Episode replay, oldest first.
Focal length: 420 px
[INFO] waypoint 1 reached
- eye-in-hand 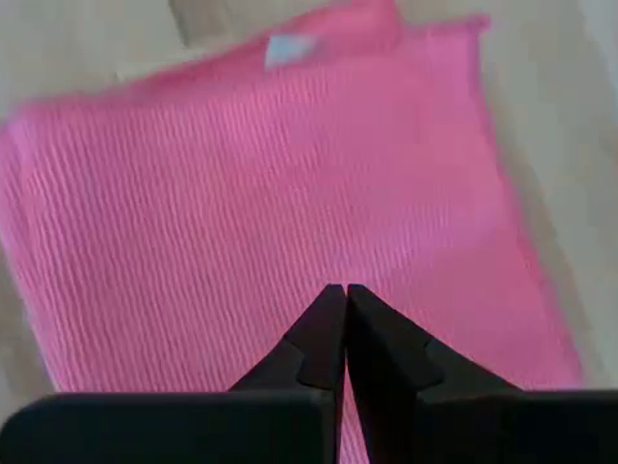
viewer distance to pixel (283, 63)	6.1 inches
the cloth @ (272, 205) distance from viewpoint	6.0 inches
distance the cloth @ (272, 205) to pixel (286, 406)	4.8 inches
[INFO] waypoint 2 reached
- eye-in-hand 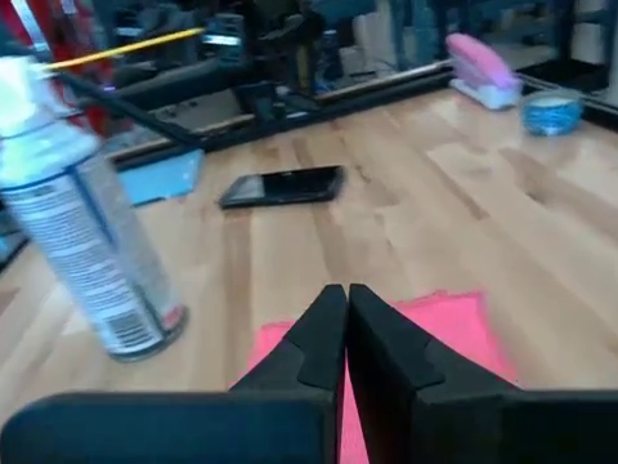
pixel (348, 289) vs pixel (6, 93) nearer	pixel (6, 93)
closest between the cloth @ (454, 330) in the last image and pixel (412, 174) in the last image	the cloth @ (454, 330) in the last image
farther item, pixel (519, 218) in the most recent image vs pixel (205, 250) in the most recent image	pixel (205, 250) in the most recent image
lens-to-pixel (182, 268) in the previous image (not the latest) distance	5.8 inches
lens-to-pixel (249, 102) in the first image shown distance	6.1 inches
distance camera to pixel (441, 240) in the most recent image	14.4 inches
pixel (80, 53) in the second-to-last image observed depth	5.8 inches
